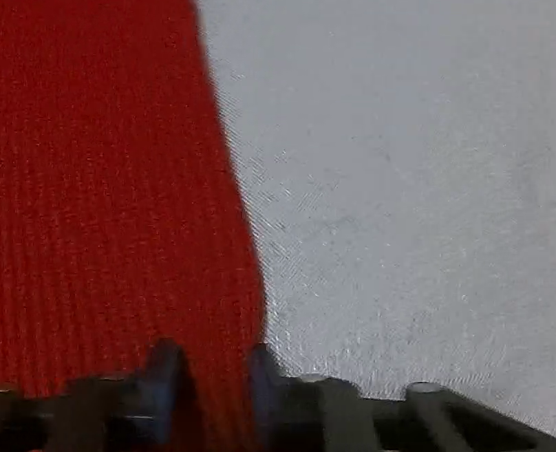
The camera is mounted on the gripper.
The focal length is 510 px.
1. I need to know which of point x=78, y=422 and point x=13, y=219 is farther from the camera.
That would be point x=13, y=219.
2. How far away from the viewer does point x=203, y=367 sit?
14.3 centimetres.
3. Report the point-to-point distance between point x=398, y=263 and point x=13, y=219.
Roughly 14.0 centimetres.
4. Find the distance between point x=78, y=422 and point x=203, y=367.
Roughly 6.8 centimetres in a straight line.
5. distance camera point x=398, y=263
Its depth is about 18.5 centimetres.
6. Looking at this photo, what's the depth of point x=482, y=191?
Maybe 19.9 centimetres.
